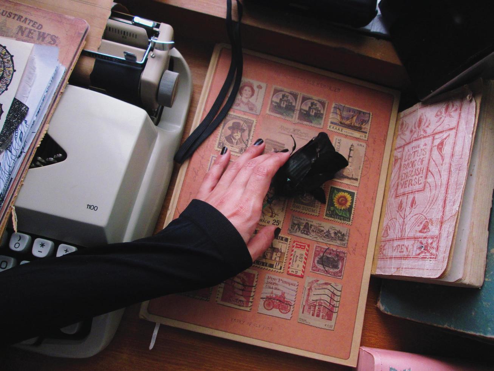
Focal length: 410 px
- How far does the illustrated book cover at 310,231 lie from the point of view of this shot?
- It's 0.431 m away.
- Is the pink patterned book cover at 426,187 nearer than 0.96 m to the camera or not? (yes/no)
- Yes.
